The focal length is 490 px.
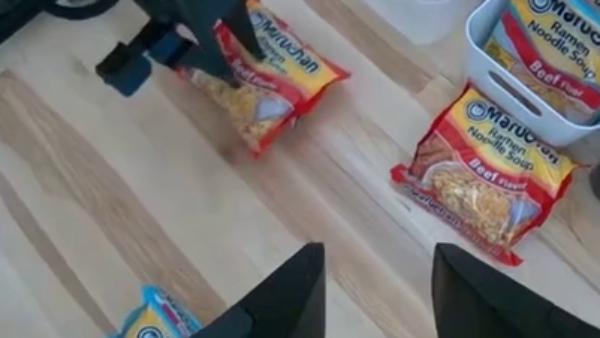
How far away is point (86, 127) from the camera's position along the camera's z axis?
1.731 feet

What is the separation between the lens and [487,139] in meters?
0.420

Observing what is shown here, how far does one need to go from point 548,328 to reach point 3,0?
65.4 cm

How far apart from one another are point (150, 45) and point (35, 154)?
0.719 ft

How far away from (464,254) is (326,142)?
1.260ft

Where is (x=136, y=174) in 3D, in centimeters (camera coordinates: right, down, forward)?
(-16.4, 0.6, 50.1)

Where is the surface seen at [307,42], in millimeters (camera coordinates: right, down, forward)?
(9, -133, 512)

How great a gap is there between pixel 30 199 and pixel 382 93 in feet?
1.229

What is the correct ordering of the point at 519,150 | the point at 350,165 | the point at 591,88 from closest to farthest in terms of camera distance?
the point at 591,88 → the point at 519,150 → the point at 350,165

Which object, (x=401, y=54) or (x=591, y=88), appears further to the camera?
(x=401, y=54)

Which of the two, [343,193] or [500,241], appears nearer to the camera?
[500,241]

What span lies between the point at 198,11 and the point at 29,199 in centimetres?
29.6

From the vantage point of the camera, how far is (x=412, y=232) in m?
0.435

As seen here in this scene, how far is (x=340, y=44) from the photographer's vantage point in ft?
1.656

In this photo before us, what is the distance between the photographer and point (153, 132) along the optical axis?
51.2cm

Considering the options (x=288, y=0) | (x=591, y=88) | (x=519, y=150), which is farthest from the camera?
(x=288, y=0)

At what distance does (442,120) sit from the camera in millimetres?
434

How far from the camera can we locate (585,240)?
0.405 metres

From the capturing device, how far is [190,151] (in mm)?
498

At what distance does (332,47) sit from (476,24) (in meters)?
0.153

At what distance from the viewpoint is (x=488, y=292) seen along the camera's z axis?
76 mm

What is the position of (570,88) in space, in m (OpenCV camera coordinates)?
(0.223, -0.066, 0.381)
